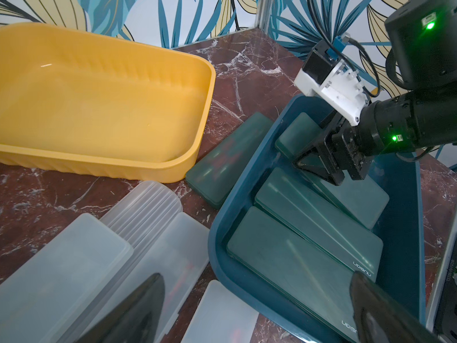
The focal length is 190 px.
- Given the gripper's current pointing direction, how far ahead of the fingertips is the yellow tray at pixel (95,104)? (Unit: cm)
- Approx. 30 centimetres
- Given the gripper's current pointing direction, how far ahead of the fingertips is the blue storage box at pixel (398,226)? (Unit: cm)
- Approx. 17 centimetres
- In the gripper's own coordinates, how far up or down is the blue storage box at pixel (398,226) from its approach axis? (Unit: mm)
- Down 123 millimetres
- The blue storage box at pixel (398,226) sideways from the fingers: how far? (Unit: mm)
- Right 225 millimetres
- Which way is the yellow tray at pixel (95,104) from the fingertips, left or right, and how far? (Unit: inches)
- Left 12 inches
